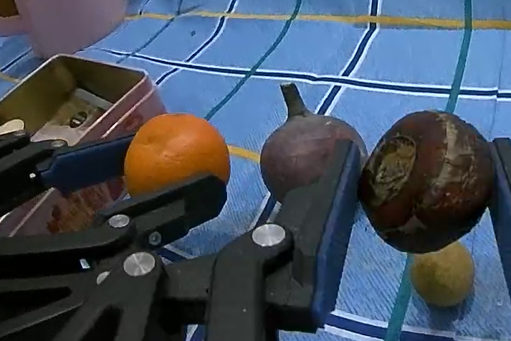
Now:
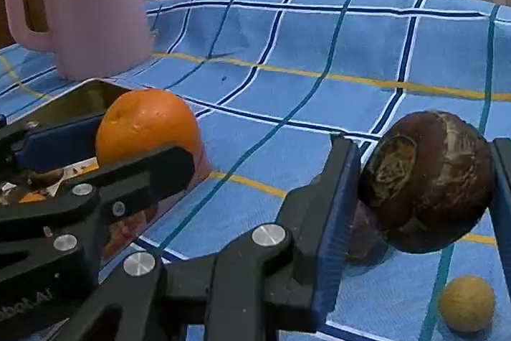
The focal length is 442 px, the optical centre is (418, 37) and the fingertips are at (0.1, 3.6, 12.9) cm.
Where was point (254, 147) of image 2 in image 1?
[221, 103]
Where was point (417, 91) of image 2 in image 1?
[391, 24]
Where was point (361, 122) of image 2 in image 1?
[332, 64]
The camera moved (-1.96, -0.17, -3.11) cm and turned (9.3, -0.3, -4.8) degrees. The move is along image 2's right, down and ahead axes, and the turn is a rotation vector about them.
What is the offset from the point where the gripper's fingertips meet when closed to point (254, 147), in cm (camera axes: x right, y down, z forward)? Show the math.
Same point in image 1: (221, 103)
Lens distortion: too large to triangulate
Depth by eye ≈ 30.4 cm
Right of the camera ≈ -12.1 cm
Down from the camera ≈ 8.2 cm
Offset = (right, down, depth) − fingertips = (-12.1, 8.2, 30.4) − (0.1, 3.6, 12.9) = (-12.2, 4.6, 17.5) cm
Would the fingertips close on that exact spot? no
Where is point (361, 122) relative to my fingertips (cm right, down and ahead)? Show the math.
Same point in image 1: (332, 64)
Lens distortion: small
Corrected for the turn = (332, 64) rotated by (-9.3, 0.3, 4.8) degrees = (327, 130)
Parallax in x = 327 − 361 = -34 px
Pixels from centre = 327 − 418 = -91 px
Depth = (focal length × move right − pixels from centre × move ahead) / parallax = (442 × (-1.96) − (-91) × (-3.11)) / (-34) = (-866.32 − 283.01) / (-34) = -1149.33 / (-34) = 33.8 cm
Right of the camera = (x − centre x) × depth / focal length = (361 − 418) × 33.8 / 442 = -4.4 cm
Down from the camera = (y − centre y) × depth / focal length = (122 − 37) × 33.8 / 442 = 6.5 cm
Offset = (right, down, depth) − fingertips = (-4.4, 6.5, 33.8) − (0.1, 3.6, 12.9) = (-4.5, 2.9, 20.9) cm
Would the fingertips close on that exact spot? no
